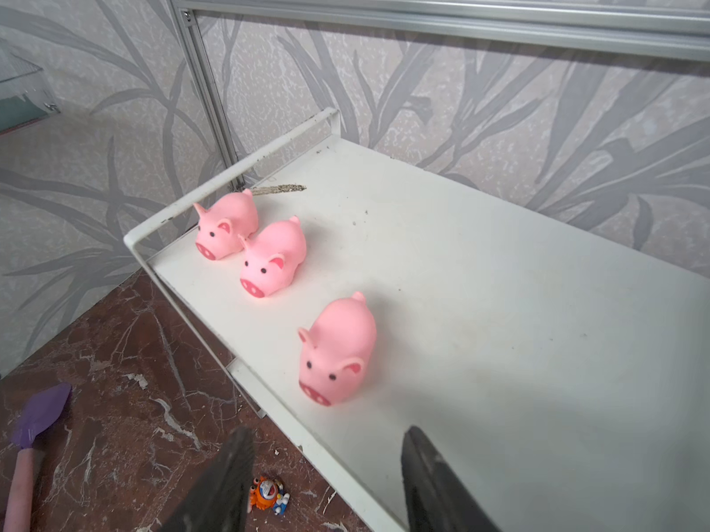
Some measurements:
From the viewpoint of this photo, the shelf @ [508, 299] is 7.0 in away.
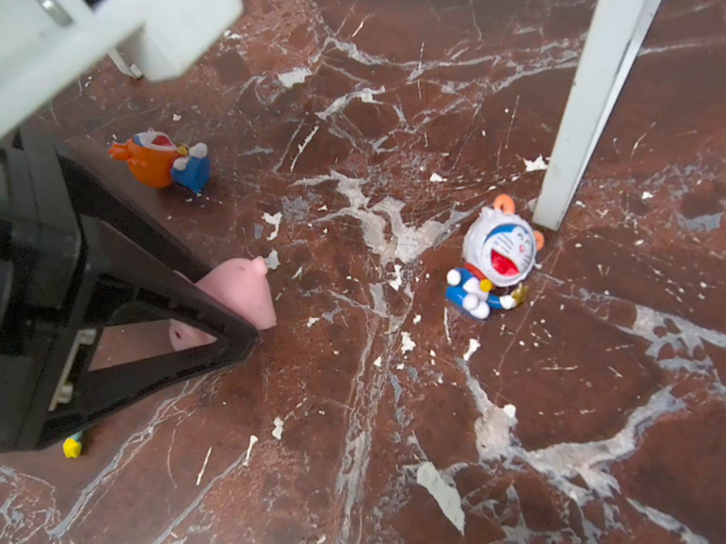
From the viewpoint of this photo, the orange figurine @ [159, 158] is 9.9 in away.
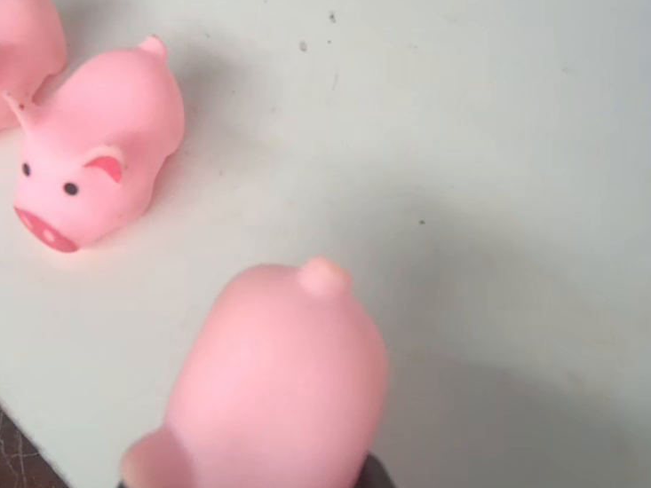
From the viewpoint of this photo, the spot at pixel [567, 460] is 4.9 in away.
